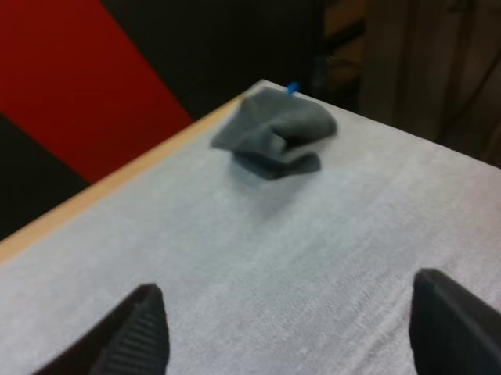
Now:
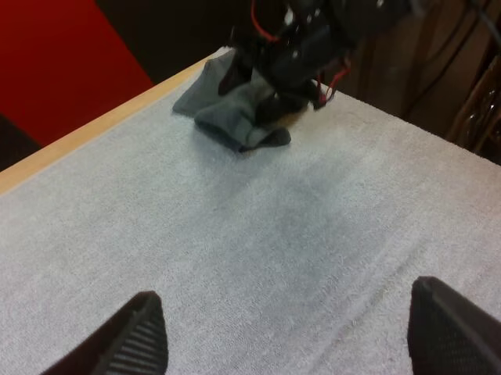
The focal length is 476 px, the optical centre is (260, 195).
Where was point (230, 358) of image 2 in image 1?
[266, 373]
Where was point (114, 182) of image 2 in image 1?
[157, 213]
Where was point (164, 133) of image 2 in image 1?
[203, 166]
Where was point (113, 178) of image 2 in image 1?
[157, 209]
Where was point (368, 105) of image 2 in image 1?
[396, 130]
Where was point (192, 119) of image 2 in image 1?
[229, 152]
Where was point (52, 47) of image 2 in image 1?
[102, 95]
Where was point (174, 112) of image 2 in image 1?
[212, 146]
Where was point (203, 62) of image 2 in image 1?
[239, 100]
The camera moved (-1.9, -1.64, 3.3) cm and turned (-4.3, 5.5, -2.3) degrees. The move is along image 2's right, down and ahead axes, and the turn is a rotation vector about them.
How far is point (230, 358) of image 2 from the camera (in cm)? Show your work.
Same point in image 1: (266, 373)
Lens distortion: small
With the camera's turn undone = (266, 373) rotated by (4.3, -5.5, 2.3) degrees = (214, 333)
Disparity in y = 333 - 358 = -25 px
Pixels from centre = 333 - 195 = 138 px
Depth = (focal length * move down - pixels from centre * move ahead) / disparity = (476 * (-1.64) - 138 * 3.3) / (-25) = (-780.64 - 455.4) / (-25) = -1236.04 / (-25) = 49.4 cm
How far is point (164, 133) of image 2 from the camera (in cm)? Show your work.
Same point in image 1: (203, 166)
Lens distortion: small
With the camera's turn undone = (203, 166) rotated by (4.3, -5.5, 2.3) degrees = (157, 126)
Disparity in x = 157 - 164 = -7 px, too small to triangulate
Depth ≈ 73.2 cm
